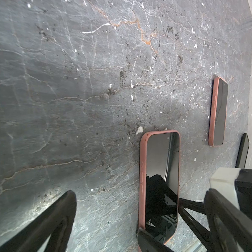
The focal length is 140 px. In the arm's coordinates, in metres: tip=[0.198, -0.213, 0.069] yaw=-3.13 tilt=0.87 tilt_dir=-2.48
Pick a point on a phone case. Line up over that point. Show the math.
Phone case: pixel (142, 157)
Going straight down, the gripper lands at: (97, 176)
Offset right in the picture ≈ 0.055 m
Offset up in the picture ≈ 0.009 m
Picture right, in the arm's axes = (cos(yaw), sin(yaw)) = (cos(-3.13), sin(-3.13)) = (-1.000, -0.012)
Picture up, in the arm's axes = (-sin(yaw), cos(yaw)) = (0.012, -1.000)
Move = offset right × picture right + offset up × picture up = 0.055 × (-1.000, -0.012) + 0.009 × (0.012, -1.000) = (-0.055, -0.010) m
Target = tip + move = (0.198, -0.213) + (-0.055, -0.010) = (0.143, -0.223) m
Distance to move = √((-0.055)² + (-0.010)²) = 0.056 m
Lined up already (within 0.02 m)? 0.056 ≥ 0.02, so no
